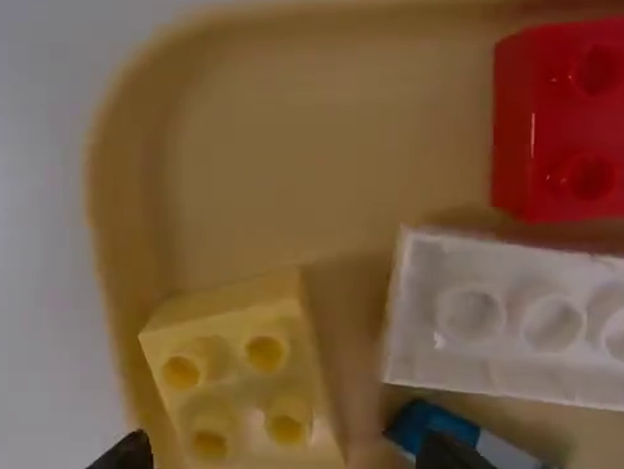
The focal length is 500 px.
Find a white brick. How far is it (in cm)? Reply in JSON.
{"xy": [545, 323], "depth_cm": 10.1}
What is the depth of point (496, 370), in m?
0.10
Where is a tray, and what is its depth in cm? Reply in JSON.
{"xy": [315, 127], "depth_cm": 10.3}
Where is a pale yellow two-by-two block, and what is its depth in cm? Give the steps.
Position in the image: (247, 384)
Edge pixels: (164, 405), (320, 367)
Span in the image = √((320 - 164)² + (405 - 367)²) = 161 px
True span ≈ 3.3 cm
Depth = focal length · true span / span in the image = 500 · 3.3 / 161 = 10.2 cm
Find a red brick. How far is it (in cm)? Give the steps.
Position in the image: (583, 122)
Edge pixels: (588, 21), (588, 219)
Span in the image = 219 - 21 = 198 px
True span ≈ 3.2 cm
Depth = focal length · true span / span in the image = 500 · 3.2 / 198 = 8.1 cm
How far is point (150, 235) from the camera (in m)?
0.11
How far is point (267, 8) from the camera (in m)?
0.09
